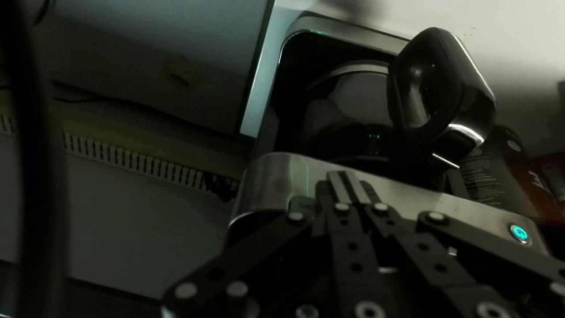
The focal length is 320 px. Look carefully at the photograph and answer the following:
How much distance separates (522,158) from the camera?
1.285 ft

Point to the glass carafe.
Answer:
(353, 104)

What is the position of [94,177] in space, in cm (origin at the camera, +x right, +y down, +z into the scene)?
(-33.4, 3.1, 57.1)

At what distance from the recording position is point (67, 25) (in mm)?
570

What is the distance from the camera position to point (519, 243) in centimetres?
17.4

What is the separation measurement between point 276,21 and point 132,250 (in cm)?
39.7

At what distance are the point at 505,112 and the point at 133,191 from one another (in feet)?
1.918

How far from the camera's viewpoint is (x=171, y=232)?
0.538 meters

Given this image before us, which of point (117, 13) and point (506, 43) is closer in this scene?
point (506, 43)

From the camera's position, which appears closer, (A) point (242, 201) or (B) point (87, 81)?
(A) point (242, 201)

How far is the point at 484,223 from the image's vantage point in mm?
179

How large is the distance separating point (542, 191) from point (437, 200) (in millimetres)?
258

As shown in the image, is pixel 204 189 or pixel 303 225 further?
pixel 204 189

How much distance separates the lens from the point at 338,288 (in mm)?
80

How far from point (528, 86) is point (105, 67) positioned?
26.76 inches

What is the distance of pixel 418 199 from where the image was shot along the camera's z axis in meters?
0.180

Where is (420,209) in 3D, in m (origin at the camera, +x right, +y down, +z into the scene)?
(0.074, 0.027, 0.175)

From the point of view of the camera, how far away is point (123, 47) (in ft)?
1.920

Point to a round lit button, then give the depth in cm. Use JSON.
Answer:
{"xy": [520, 232], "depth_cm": 17.9}
